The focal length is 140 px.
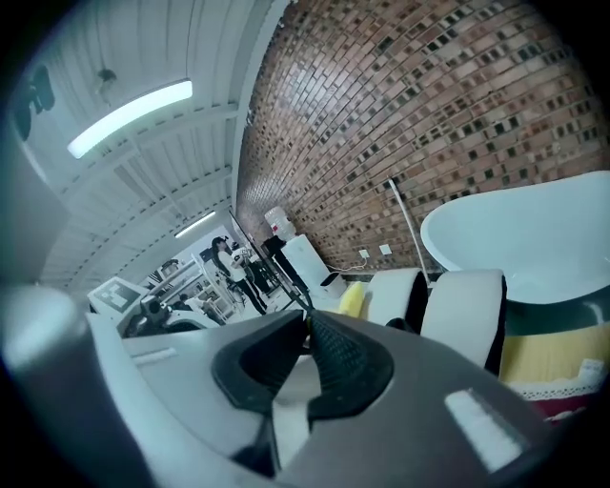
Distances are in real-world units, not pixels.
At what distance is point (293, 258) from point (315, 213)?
2.023ft

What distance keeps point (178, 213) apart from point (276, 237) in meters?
2.904

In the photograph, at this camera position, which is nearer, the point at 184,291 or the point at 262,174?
the point at 262,174

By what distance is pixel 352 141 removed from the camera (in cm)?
83.7

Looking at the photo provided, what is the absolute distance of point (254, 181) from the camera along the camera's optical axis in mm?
2177

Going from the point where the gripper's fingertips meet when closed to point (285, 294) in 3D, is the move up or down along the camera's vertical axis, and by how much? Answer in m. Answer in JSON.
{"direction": "down", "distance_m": 1.003}

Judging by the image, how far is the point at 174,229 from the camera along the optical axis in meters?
3.267

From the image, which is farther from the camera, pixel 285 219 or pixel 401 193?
pixel 285 219

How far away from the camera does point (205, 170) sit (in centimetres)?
236.5

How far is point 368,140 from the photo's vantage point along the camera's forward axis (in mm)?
762

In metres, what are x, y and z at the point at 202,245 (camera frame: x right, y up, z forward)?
(-3.525, -0.199, 4.197)

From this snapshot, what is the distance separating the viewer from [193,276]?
3467 mm

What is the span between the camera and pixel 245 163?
6.786 feet

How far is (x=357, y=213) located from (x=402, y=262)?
22.23 inches

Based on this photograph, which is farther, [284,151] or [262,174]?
[262,174]

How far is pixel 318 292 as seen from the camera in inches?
71.83

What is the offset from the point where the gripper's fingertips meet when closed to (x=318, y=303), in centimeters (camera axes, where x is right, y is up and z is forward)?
(15.1, -78.1, 167.0)

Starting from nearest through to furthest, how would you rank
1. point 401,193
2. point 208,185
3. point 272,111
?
point 401,193, point 272,111, point 208,185

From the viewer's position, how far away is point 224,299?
11.113 ft

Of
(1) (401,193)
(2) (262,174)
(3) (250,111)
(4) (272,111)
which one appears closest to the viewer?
(1) (401,193)

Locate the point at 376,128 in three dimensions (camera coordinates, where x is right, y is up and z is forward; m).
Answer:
(0.410, 0.661, 0.679)

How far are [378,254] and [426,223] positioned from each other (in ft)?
2.501

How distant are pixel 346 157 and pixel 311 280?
139.9 cm

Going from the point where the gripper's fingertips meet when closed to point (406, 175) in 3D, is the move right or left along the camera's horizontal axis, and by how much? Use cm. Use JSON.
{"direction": "right", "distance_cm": 59.9}

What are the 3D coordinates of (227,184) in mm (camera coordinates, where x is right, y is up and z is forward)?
(-2144, 1470, 3411)

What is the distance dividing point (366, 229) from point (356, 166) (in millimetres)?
524

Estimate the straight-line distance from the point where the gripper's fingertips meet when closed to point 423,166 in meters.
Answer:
0.951
